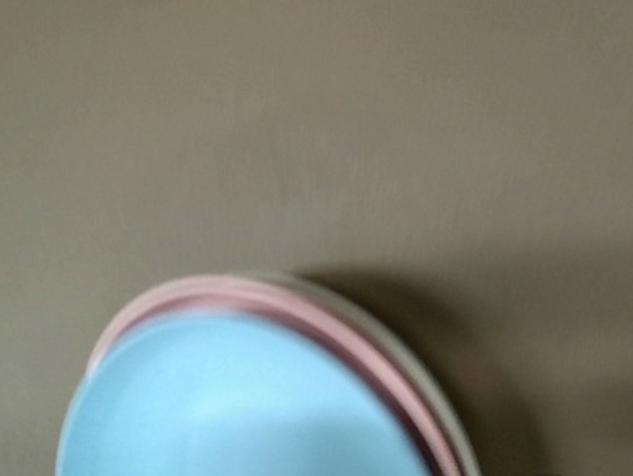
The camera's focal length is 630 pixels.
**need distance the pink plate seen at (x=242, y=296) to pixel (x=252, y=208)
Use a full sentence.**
The pink plate seen at (x=242, y=296) and pixel (x=252, y=208) sit about 6.1 centimetres from each other.

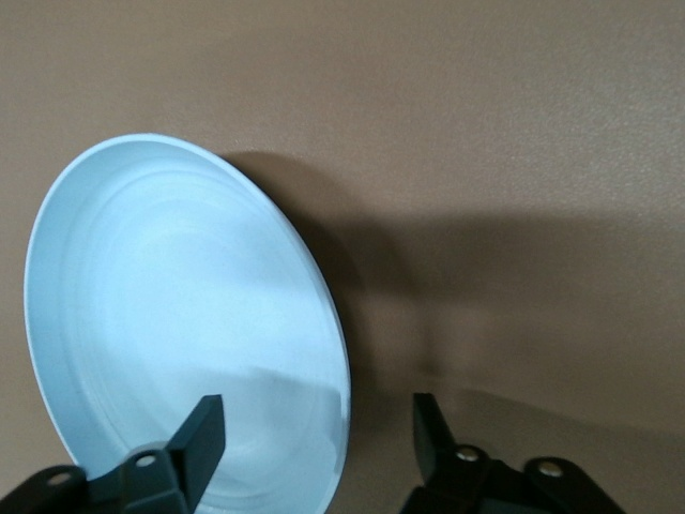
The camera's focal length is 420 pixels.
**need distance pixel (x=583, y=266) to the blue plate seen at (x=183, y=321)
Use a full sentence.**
Pixel (x=583, y=266) and the blue plate seen at (x=183, y=321) sit about 18.1 centimetres from each other.

